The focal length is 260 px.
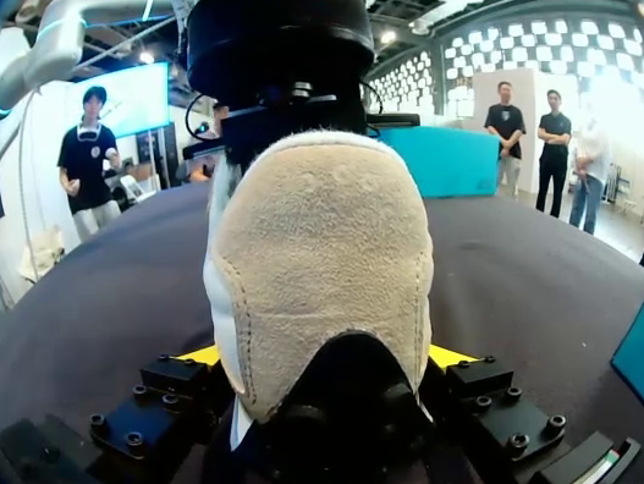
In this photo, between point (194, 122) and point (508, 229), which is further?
point (194, 122)

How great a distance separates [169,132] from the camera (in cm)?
410.5

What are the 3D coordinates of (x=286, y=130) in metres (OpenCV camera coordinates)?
(-0.017, -0.054, 0.116)

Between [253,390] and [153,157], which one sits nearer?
[253,390]

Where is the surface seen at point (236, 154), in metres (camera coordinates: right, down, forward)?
(-0.045, -0.046, 0.125)

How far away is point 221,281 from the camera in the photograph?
2.52 inches

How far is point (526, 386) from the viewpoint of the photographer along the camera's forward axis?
9.4 cm

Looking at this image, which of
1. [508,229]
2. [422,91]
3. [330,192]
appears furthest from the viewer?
[422,91]

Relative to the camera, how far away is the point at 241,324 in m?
0.063

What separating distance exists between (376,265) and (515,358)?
0.448 ft

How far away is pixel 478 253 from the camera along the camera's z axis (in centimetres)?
24.7

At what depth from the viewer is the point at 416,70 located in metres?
5.226

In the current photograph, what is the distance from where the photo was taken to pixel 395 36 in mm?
4642

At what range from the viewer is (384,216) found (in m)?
0.063

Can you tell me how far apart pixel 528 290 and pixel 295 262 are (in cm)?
22.8

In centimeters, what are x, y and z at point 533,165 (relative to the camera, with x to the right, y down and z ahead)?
(379.4, -142.6, 332.7)

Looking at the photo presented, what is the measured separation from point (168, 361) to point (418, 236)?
91 mm

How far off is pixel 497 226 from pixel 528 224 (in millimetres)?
81

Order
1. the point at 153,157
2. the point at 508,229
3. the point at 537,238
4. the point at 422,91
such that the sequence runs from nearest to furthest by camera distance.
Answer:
1. the point at 537,238
2. the point at 508,229
3. the point at 153,157
4. the point at 422,91

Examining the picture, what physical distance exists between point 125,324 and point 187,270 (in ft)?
0.317

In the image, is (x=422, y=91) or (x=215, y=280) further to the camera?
(x=422, y=91)

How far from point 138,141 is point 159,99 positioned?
2.911 m

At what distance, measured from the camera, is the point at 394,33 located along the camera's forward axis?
4.574 m
